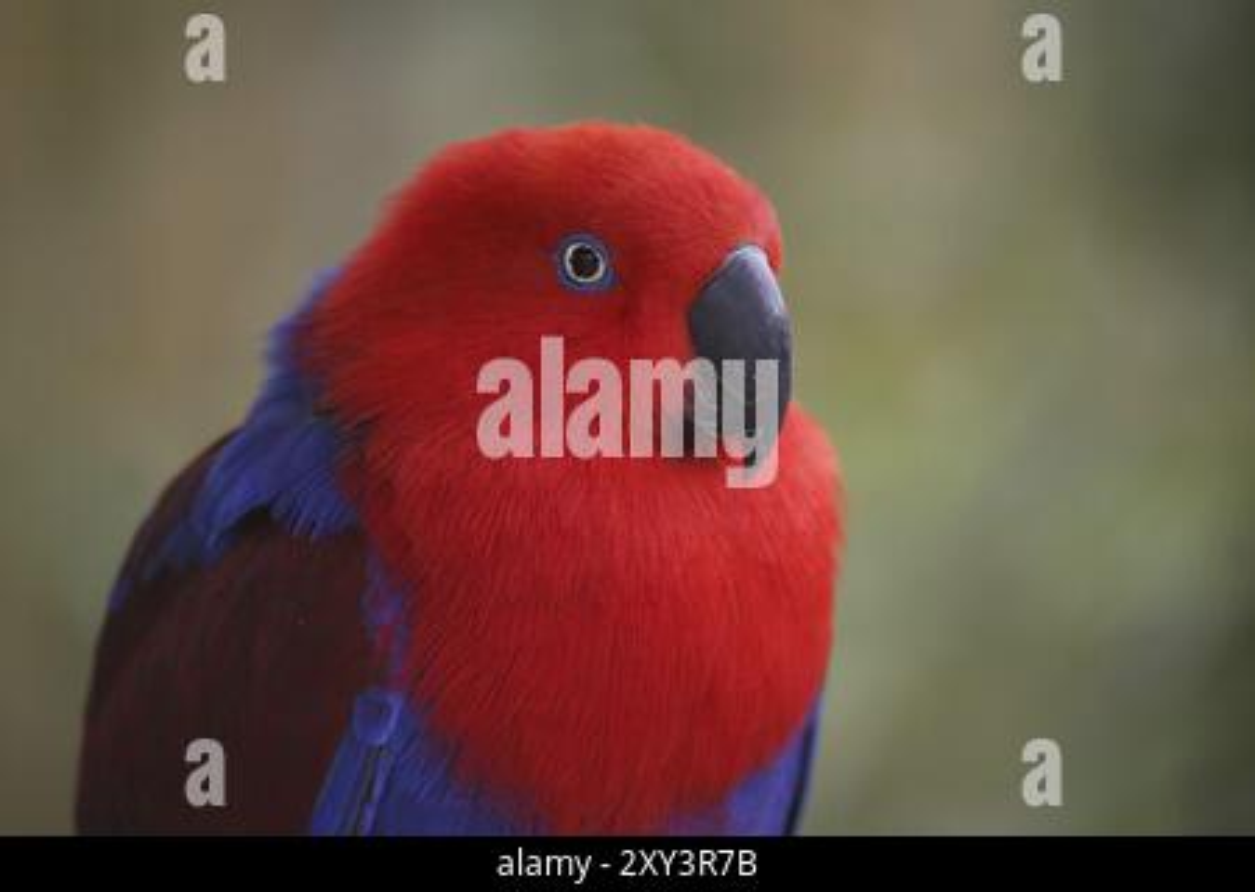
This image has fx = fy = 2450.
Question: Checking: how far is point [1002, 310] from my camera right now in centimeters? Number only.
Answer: 50.1

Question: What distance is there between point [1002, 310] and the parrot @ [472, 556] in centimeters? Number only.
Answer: 17.7

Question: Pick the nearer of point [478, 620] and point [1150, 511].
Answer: point [478, 620]

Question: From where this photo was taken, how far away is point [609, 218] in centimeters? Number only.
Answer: 36.3

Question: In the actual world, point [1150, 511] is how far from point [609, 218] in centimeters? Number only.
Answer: 17.7

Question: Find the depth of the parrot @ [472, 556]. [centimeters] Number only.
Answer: 36.1

